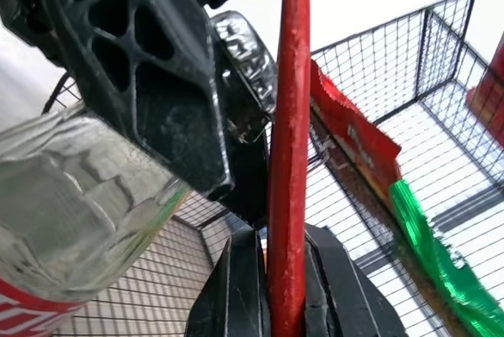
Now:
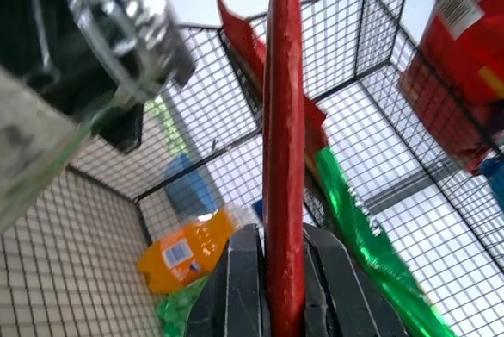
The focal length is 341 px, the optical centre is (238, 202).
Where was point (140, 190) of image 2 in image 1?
[203, 218]
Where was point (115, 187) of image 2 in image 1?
[181, 216]
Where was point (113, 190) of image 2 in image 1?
[179, 220]
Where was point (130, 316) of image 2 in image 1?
out of view
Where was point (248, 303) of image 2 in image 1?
on the gripper
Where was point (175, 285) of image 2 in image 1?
hidden
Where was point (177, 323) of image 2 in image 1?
out of view
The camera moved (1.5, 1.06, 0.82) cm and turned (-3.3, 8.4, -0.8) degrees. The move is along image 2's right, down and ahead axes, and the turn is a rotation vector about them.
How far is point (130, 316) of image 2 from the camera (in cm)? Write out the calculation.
In image 1: out of view, so can't triangulate
Estimated depth ≈ 32.2 cm
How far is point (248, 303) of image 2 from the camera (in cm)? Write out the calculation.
In image 1: it moves with the camera, so can't triangulate
Estimated depth ≈ 6.3 cm
